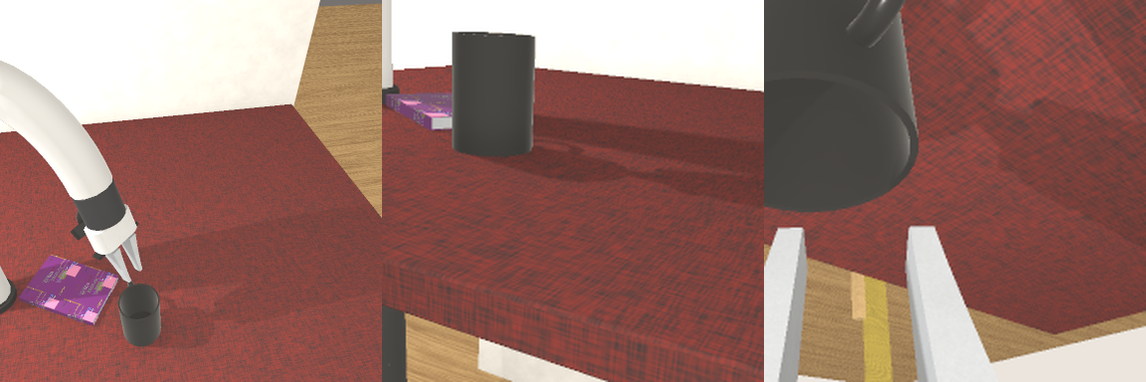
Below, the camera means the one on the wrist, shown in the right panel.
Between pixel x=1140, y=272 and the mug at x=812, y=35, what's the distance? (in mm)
579
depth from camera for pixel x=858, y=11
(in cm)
14.8
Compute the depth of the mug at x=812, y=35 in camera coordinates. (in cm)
13.1
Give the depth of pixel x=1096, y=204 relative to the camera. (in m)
0.459
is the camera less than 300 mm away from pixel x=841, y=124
yes
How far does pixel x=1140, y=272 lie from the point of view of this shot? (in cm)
62.7
